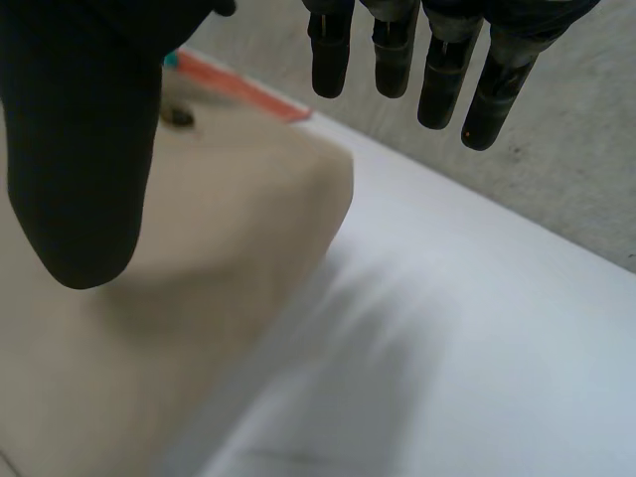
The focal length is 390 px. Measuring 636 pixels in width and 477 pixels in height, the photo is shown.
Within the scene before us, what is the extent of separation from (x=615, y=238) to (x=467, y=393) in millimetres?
412

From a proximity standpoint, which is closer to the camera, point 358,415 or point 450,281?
point 358,415

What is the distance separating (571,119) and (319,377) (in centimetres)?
48.4

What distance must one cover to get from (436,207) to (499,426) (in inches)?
11.72

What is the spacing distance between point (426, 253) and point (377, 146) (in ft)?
1.006

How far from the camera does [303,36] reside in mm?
673

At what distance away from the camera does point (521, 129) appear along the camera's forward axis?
52.8 centimetres

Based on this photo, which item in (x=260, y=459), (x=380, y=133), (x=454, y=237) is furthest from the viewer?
(x=380, y=133)

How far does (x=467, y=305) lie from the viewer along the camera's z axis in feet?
1.026

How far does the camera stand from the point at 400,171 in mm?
554

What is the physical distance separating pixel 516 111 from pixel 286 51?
15.81 inches

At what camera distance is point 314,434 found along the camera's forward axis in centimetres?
18.3

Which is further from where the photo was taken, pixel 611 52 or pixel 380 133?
pixel 380 133

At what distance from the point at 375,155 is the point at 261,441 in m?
0.470

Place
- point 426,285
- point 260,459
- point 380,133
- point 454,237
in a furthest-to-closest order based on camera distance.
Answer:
point 380,133
point 454,237
point 426,285
point 260,459

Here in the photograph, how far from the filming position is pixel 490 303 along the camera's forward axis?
32.5 centimetres

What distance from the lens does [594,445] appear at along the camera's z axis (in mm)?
228

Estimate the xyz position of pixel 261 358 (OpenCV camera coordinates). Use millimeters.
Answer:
(-28, 66, 211)

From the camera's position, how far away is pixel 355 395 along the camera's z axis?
0.209 m

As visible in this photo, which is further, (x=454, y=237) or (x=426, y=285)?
(x=454, y=237)

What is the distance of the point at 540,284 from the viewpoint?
0.383 meters

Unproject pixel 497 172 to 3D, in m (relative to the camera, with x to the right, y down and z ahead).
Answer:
(0.263, -0.090, 0.561)

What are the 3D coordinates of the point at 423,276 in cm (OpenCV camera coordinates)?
(9.2, 3.5, 32.9)
